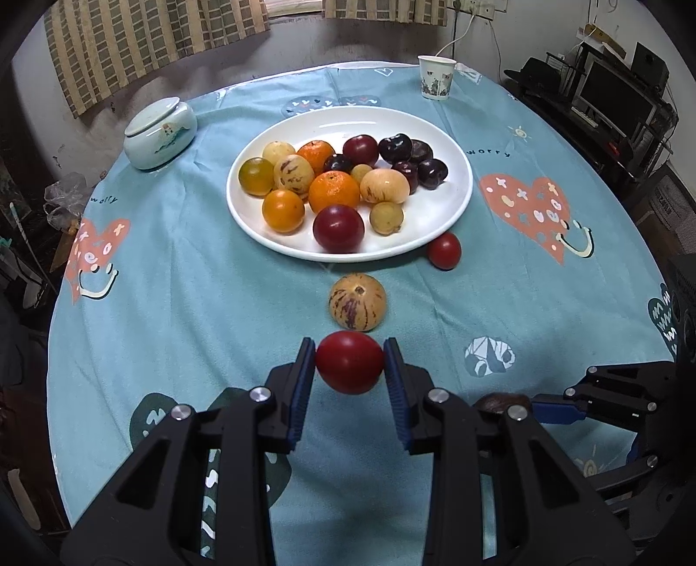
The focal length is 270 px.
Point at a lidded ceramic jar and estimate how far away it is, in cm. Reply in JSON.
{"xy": [160, 133], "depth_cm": 28.0}
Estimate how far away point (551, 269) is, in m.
0.220
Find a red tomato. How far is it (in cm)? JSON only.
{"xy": [349, 362], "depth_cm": 11.0}
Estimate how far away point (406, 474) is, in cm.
14.2
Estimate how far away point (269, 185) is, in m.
0.249
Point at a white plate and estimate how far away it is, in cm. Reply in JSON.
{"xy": [453, 192], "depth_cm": 24.2}
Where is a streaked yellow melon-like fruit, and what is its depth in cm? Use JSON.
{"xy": [358, 301], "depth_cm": 17.6}
